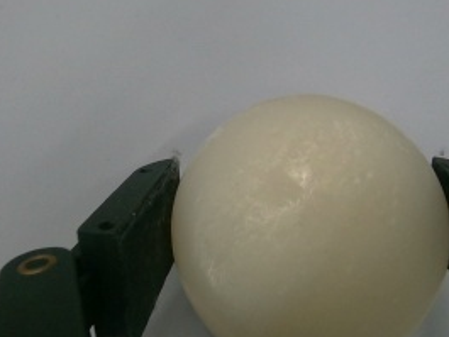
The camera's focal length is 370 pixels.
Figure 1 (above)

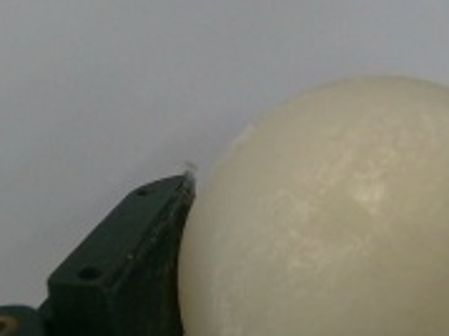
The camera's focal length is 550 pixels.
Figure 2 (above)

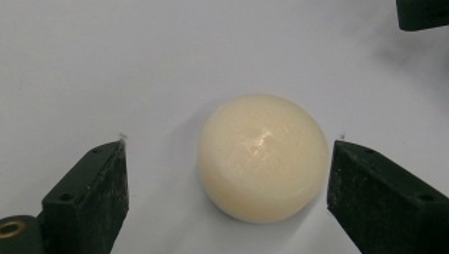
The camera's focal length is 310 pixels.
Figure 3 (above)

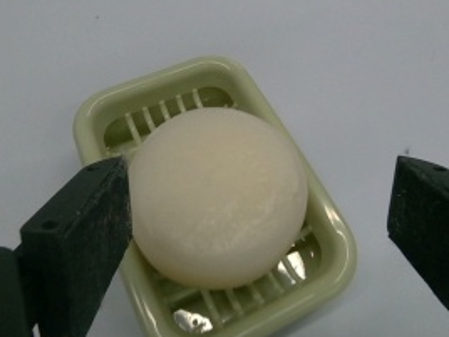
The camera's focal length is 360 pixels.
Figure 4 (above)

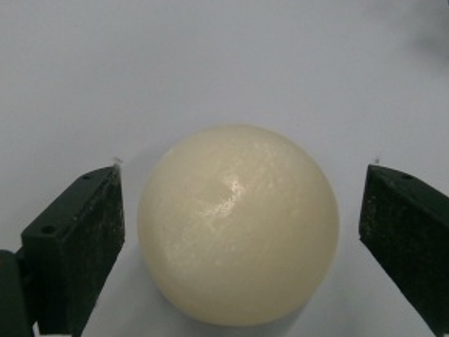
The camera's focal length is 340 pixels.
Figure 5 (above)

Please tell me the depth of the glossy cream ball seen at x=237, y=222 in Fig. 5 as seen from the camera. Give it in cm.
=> about 10.3 cm
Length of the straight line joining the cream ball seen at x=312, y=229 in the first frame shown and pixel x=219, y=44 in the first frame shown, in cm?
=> about 9.4 cm
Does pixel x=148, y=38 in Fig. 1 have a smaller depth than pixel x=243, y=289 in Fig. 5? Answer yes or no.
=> no
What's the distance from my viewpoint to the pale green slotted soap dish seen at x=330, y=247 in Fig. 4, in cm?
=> about 14.1 cm
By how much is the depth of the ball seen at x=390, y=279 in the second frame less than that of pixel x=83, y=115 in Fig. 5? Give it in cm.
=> 8.6 cm
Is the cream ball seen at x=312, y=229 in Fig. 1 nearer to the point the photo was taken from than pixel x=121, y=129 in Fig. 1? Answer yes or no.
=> yes
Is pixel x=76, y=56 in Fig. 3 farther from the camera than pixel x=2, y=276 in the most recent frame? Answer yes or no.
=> yes
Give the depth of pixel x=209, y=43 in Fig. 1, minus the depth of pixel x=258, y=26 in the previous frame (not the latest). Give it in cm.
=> -8.9 cm
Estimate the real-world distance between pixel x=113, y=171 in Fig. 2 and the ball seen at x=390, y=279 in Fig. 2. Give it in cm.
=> about 9.3 cm
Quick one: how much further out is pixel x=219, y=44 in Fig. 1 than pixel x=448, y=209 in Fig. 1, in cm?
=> about 6.3 cm
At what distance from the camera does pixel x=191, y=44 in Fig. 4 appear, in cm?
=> about 22.1 cm
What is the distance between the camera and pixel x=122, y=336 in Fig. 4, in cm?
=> about 15.1 cm
